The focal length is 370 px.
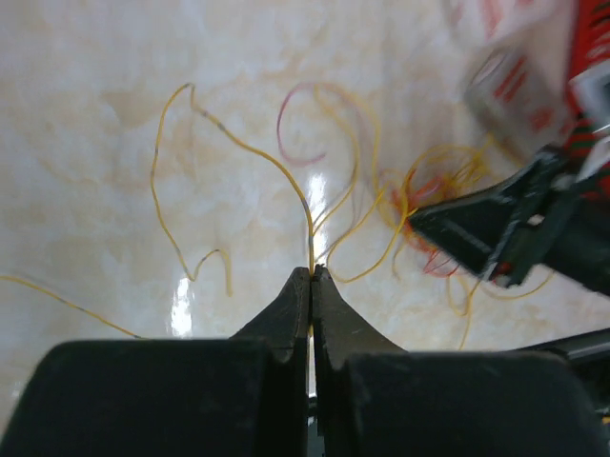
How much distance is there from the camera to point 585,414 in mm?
30

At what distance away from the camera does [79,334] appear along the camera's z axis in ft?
0.84

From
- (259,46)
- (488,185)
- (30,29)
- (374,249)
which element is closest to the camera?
(30,29)

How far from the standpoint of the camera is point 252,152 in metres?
0.28

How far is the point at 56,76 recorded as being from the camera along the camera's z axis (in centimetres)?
23.5

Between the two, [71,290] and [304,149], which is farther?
[304,149]

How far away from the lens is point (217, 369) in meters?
0.03

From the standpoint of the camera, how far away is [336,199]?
31.6 cm

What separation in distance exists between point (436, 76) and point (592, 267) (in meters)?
0.20

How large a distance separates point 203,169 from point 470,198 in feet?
0.66

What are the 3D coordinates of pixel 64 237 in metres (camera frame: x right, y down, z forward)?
(-0.164, 0.006, 0.247)

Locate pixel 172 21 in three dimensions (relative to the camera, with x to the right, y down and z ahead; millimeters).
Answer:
(-95, -144, 255)

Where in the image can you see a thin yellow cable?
[259, 152]

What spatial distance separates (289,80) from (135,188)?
141mm

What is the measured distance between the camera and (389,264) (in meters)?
0.34

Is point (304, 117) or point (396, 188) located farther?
point (396, 188)

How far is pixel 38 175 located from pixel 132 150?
5.9 cm

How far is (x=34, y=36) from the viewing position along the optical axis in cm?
22.9
